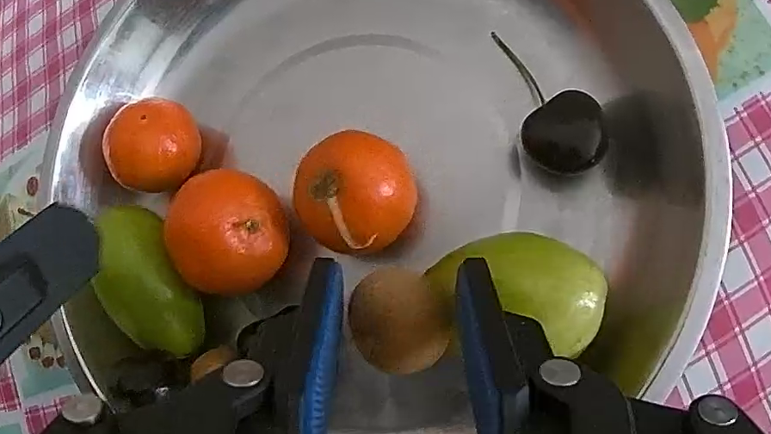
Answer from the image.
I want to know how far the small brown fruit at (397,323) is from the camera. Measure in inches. approximately 5in
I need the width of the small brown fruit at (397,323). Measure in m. approximately 0.02m
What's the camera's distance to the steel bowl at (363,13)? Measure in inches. approximately 8in
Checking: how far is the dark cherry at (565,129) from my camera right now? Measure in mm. approximately 149mm
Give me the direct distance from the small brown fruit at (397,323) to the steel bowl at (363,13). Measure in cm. approximately 12cm
